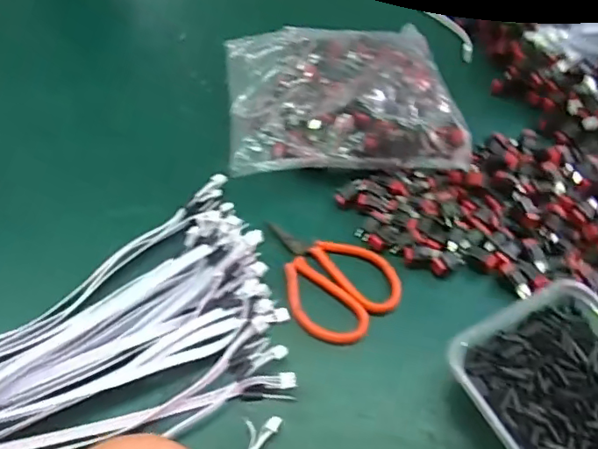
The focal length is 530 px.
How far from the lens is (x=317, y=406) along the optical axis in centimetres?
33.4

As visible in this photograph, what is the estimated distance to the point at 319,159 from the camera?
424mm

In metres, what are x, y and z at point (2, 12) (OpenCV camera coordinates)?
(-0.401, -0.286, 0.717)

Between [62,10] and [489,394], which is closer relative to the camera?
[489,394]

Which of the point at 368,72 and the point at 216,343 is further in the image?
the point at 368,72

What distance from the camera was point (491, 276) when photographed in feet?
1.29

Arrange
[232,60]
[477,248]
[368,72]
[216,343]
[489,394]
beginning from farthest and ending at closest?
[232,60], [368,72], [477,248], [216,343], [489,394]

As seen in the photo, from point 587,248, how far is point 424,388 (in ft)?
0.54

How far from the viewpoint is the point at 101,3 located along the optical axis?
0.78 m

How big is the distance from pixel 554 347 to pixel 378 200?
164 millimetres

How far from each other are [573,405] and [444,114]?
0.766ft

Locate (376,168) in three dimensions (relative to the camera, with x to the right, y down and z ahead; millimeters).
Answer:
(64, -46, 437)

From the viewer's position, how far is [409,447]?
1.053 ft

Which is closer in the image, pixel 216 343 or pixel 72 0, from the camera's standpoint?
pixel 216 343

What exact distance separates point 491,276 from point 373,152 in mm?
135

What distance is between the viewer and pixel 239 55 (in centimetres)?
51.6

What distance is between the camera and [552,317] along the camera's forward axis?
0.34 metres

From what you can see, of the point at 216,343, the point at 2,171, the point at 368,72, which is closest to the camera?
the point at 216,343

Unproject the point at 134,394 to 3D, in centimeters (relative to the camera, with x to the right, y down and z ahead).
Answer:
(-10.5, 10.8, 33.7)

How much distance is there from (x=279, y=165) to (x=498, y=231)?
17.5 centimetres

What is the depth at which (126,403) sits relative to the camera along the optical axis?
334mm

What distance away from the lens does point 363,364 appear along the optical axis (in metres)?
0.35

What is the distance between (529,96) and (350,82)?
175 millimetres
